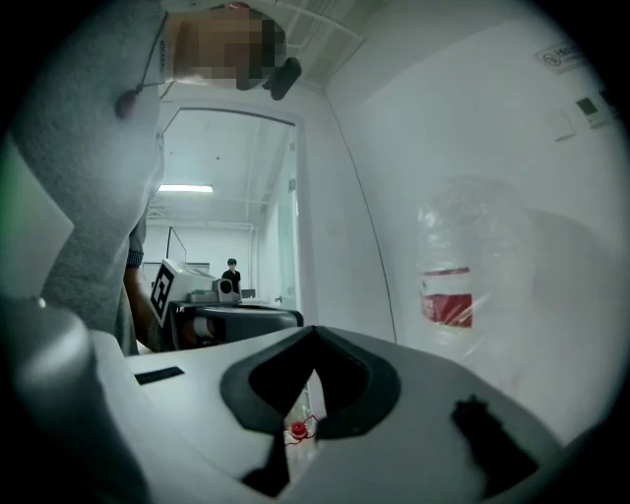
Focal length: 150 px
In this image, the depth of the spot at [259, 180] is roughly 3.020 m.
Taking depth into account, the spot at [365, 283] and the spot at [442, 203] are 0.541 m apart.
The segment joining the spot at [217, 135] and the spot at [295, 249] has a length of 2.929 m.
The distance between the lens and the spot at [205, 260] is 3.717 m.
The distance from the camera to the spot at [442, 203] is 0.224 m.
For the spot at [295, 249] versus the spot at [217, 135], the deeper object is the spot at [217, 135].
